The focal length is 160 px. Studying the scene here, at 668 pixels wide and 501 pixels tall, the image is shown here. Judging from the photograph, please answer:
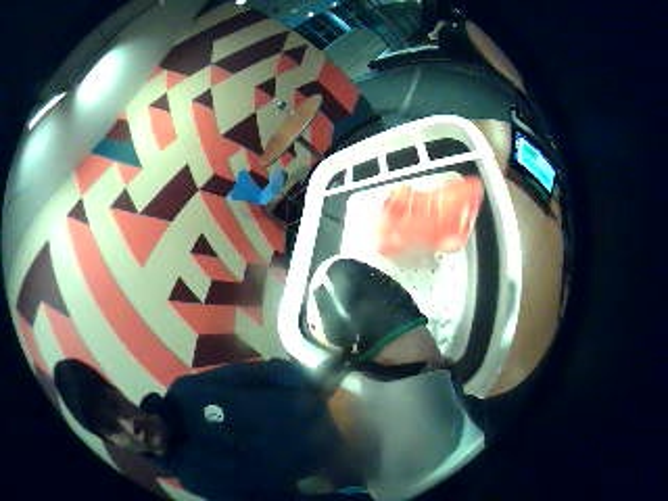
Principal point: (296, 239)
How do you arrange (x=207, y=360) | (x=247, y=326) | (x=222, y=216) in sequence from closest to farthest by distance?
(x=207, y=360), (x=247, y=326), (x=222, y=216)

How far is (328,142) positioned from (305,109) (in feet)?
4.87

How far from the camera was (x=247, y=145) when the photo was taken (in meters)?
1.89

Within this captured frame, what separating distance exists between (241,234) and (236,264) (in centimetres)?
39.8

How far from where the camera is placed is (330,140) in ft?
7.57

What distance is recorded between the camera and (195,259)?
1.30 metres

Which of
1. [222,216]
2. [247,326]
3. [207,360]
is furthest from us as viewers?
[222,216]

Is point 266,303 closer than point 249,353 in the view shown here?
No

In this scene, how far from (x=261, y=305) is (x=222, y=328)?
487mm

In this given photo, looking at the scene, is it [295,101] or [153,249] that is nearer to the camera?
[153,249]

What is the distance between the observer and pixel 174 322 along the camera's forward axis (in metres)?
0.85

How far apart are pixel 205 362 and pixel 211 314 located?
1.241 ft

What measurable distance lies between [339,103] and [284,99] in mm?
813

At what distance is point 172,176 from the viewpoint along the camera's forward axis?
137.4cm

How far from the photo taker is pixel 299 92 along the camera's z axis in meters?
1.71

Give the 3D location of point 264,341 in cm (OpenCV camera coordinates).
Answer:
(-28.3, 88.9, 124.6)

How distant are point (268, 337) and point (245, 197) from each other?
56.45 inches

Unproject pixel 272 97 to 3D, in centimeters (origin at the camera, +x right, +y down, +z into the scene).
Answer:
(-31.2, -184.1, 163.4)

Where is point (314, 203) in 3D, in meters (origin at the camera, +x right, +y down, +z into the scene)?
(0.034, -0.070, 0.308)

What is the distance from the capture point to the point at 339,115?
6.661 feet

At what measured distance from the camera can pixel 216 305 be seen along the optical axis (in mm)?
1184

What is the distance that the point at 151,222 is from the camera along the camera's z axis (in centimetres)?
111.7

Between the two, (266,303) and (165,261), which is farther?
(266,303)
